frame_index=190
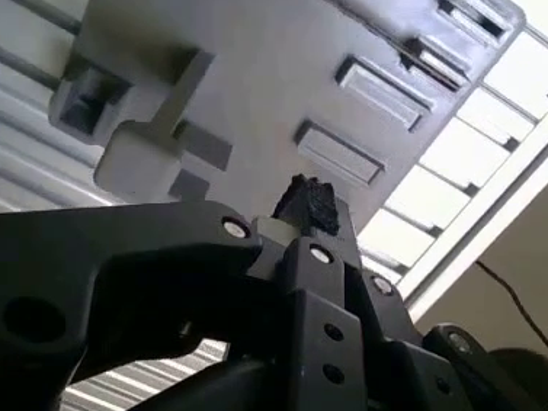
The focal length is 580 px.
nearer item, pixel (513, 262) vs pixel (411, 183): pixel (411, 183)
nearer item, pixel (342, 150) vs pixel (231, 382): pixel (231, 382)
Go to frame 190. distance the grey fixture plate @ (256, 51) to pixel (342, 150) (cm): 8
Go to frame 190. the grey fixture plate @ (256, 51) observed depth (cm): 34
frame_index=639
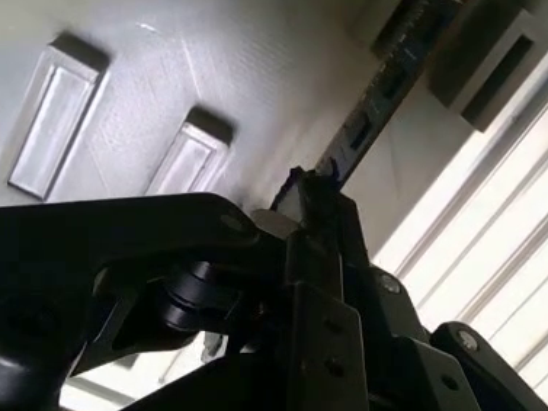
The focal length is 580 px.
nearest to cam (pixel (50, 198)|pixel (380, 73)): pixel (380, 73)
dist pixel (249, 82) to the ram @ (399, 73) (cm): 6
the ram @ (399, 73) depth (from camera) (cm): 15
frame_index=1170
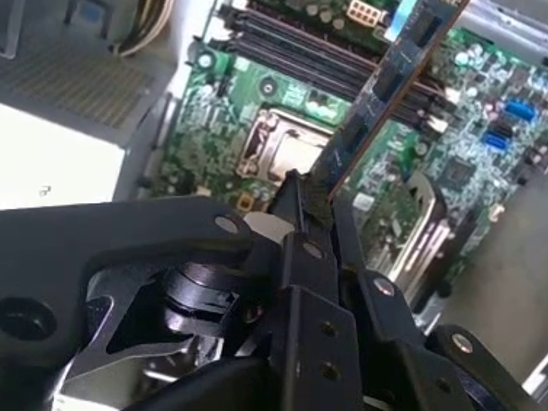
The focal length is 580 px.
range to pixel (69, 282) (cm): 8
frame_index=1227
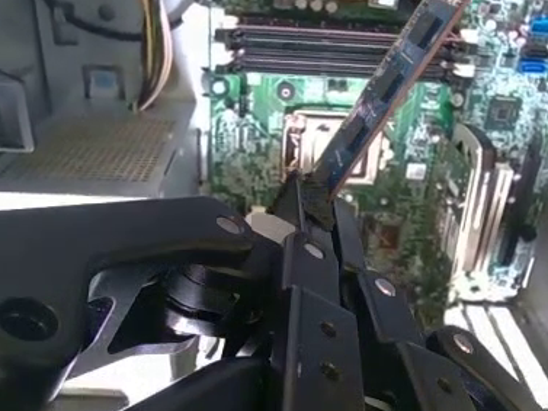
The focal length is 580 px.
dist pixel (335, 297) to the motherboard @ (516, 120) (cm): 32
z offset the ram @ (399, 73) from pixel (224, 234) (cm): 4
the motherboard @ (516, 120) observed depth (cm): 39
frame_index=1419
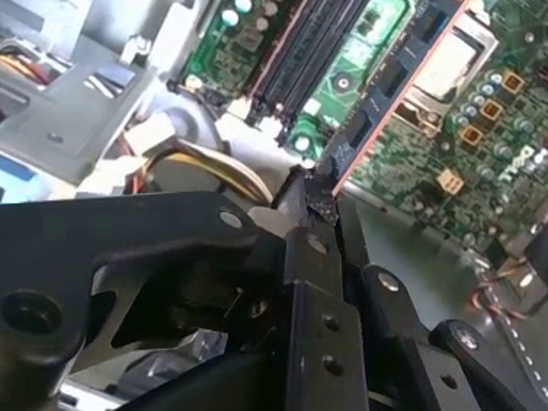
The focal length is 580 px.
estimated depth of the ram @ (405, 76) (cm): 16
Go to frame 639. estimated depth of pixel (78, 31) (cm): 19
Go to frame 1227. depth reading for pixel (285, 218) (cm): 14
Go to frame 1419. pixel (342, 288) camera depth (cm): 12
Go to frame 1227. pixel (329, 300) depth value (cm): 11
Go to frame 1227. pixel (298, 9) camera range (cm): 36
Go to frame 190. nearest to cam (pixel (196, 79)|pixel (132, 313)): pixel (132, 313)
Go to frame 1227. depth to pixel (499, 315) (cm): 45
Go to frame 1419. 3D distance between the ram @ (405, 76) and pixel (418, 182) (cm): 21
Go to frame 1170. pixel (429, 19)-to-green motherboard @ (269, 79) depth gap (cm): 22
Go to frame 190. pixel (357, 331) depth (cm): 9
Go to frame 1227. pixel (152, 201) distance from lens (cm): 10
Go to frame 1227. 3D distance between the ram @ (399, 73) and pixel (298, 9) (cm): 22
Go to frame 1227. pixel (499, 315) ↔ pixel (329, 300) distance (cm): 38
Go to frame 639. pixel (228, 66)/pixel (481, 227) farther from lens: pixel (481, 227)
